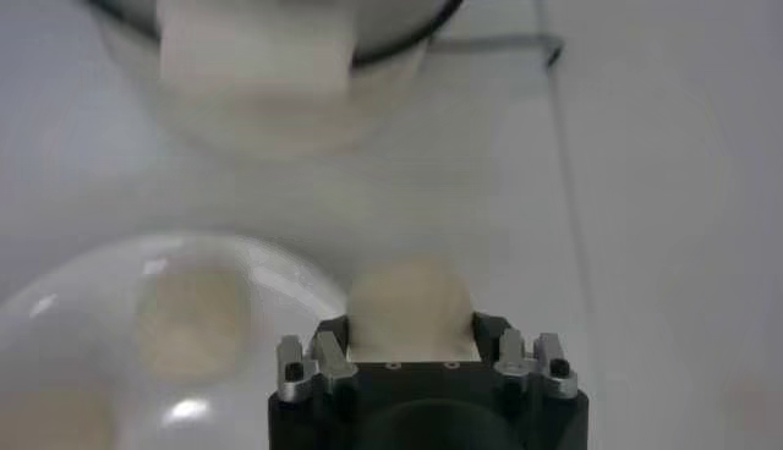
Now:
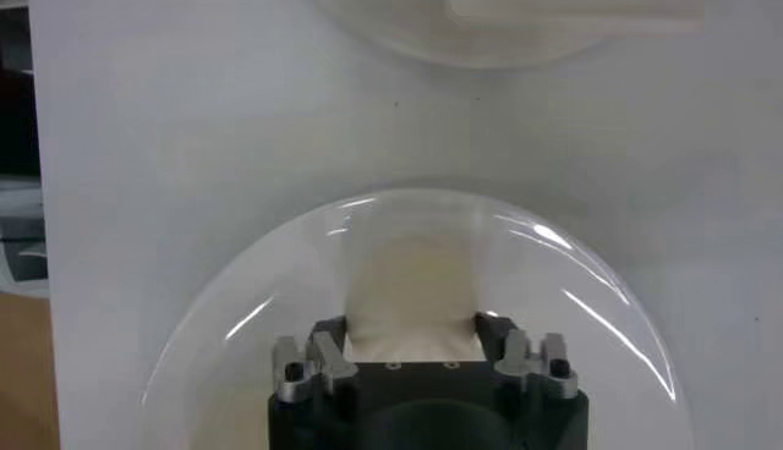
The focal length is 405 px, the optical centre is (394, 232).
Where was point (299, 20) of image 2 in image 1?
[131, 108]
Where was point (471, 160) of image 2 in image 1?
[253, 214]
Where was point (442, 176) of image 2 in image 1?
[230, 224]
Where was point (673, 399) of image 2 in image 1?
hidden
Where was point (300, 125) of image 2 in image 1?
[121, 181]
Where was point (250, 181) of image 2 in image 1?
[71, 220]
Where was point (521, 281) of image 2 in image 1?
[278, 299]
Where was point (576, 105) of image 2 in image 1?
[331, 182]
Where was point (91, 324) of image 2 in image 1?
out of view
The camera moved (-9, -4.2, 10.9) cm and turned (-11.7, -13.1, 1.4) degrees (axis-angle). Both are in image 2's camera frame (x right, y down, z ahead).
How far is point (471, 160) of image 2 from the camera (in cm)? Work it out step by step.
In image 1: (253, 214)
Lens distortion: small
With the camera's turn undone = (253, 214) rotated by (11.7, 13.1, -1.4) degrees = (347, 134)
Parallax in x = 347 - 471 = -124 px
Pixels from centre = 347 - 394 = -47 px
Depth = (focal length · move right - pixels from centre · move ahead) / parallax = (405 · (-9) - (-47) · 10.9) / (-124) = (-3645 - (-512.3)) / (-124) = -3132.7 / (-124) = 25.3 cm
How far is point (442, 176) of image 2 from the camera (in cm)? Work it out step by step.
In image 1: (230, 224)
Lens distortion: small
With the camera's turn undone = (230, 224) rotated by (11.7, 13.1, -1.4) degrees = (327, 145)
Parallax in x = 327 - 442 = -115 px
Pixels from centre = 327 - 394 = -67 px
Depth = (focal length · move right - pixels from centre · move ahead) / parallax = (405 · (-9) - (-67) · 10.9) / (-115) = (-3645 - (-730.3)) / (-115) = -2914.7 / (-115) = 25.3 cm
